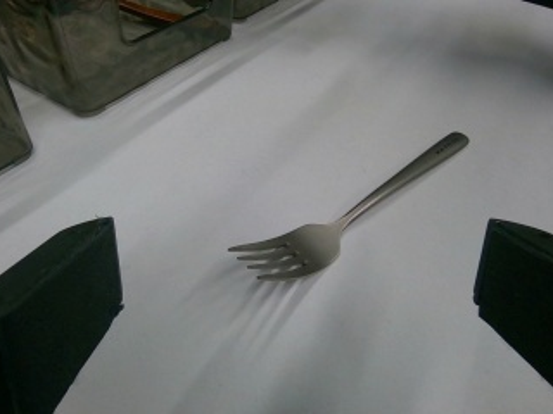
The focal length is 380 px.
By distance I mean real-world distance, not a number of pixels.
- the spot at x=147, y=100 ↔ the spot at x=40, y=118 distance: 6.1 centimeters.
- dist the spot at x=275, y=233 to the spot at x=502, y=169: 15.6 centimeters.
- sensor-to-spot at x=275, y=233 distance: 17.9 centimeters.
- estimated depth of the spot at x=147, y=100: 23.4 centimeters.
